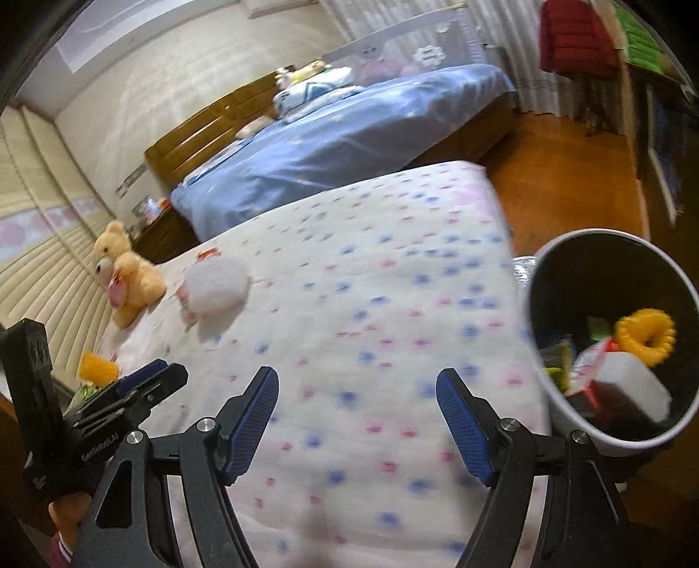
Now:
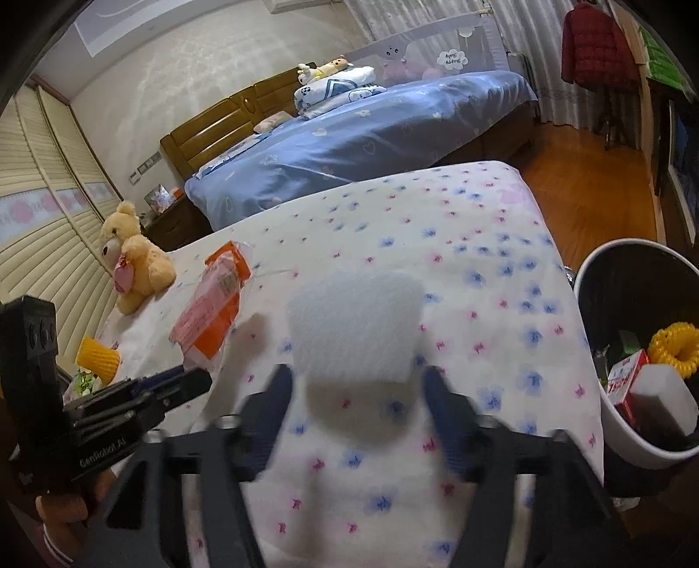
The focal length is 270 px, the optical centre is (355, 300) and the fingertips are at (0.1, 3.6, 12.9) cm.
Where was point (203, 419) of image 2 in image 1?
[194, 420]
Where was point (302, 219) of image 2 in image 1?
[276, 231]
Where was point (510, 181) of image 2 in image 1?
[466, 182]
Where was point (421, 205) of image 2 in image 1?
[381, 211]
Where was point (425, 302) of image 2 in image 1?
[377, 304]
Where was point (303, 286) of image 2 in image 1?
[276, 294]
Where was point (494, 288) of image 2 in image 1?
[438, 288]
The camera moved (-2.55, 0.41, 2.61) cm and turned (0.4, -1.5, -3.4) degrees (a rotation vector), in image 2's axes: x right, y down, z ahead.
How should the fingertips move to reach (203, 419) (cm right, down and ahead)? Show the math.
In image 1: (194, 420)
Lens distortion: too large to triangulate
Estimated depth ≈ 17.9 cm
Right of the camera ≈ -12.4 cm
Down from the camera ≈ 9.7 cm
Offset = (right, down, depth) - fingertips = (-12.4, 9.7, 17.9) - (0.1, 3.6, 12.9) = (-12.5, 6.1, 5.0) cm
Between the fingers? no
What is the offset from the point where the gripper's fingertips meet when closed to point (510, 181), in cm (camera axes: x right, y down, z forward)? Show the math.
In image 1: (466, 182)
Lens distortion: too large to triangulate
Estimated depth ≈ 23.4 cm
Right of the camera ≈ 16.7 cm
Down from the camera ≈ -12.8 cm
Offset = (right, down, depth) - fingertips = (16.7, -12.8, 23.4) - (0.1, 3.6, 12.9) = (16.6, -16.4, 10.5) cm
Between the fingers? no
